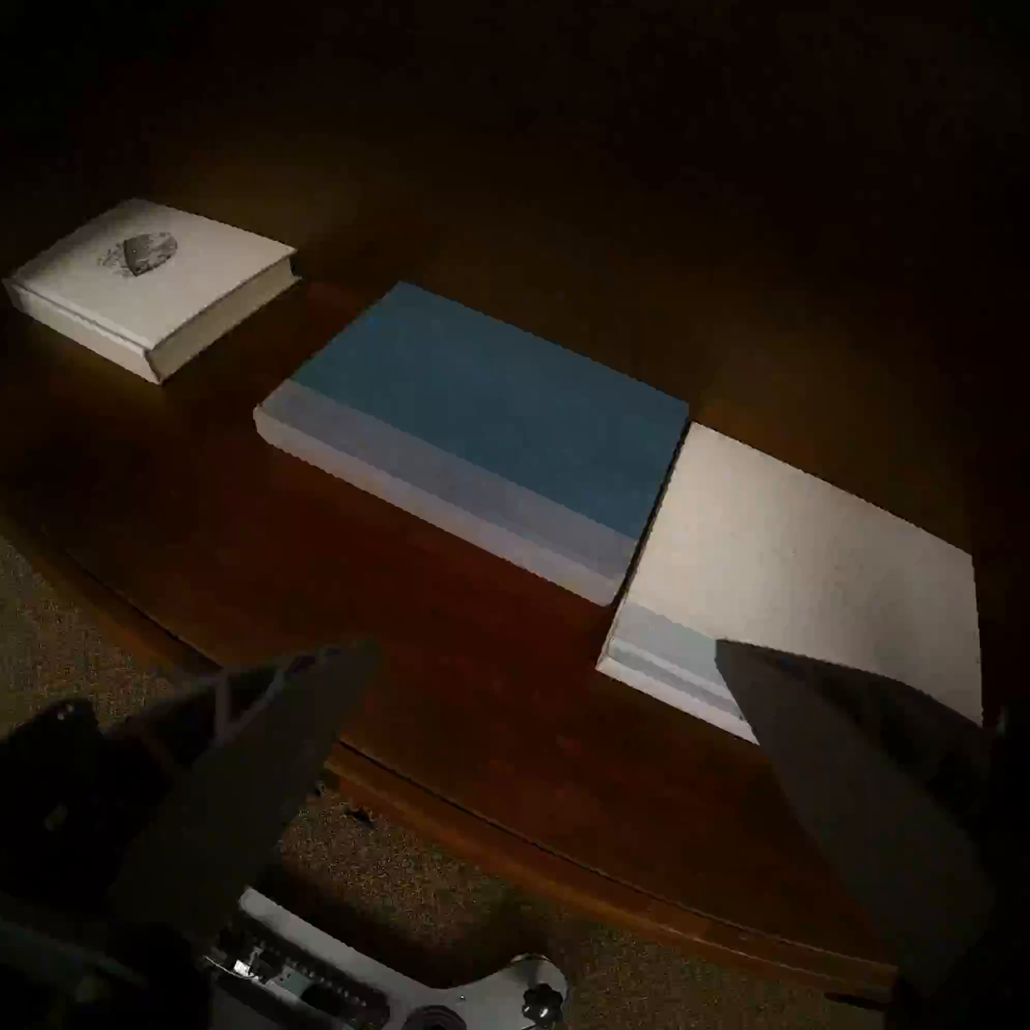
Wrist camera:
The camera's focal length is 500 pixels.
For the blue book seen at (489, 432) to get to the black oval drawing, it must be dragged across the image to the left.
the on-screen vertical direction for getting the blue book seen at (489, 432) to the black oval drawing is up
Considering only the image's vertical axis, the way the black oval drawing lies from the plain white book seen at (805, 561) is up.
